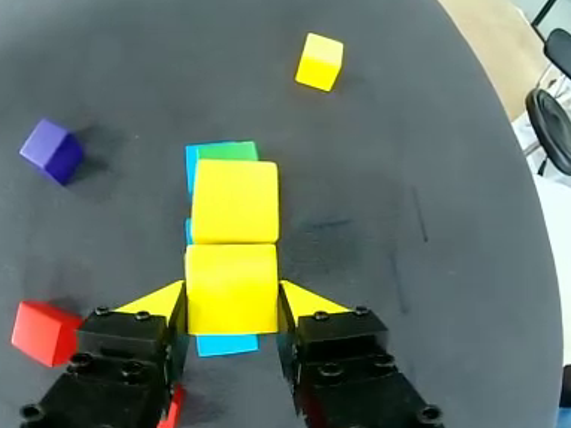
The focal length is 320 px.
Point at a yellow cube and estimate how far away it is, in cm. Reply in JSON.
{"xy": [231, 288], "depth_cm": 9.0}
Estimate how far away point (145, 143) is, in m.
0.215
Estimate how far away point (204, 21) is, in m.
0.272
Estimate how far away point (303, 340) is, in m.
0.069
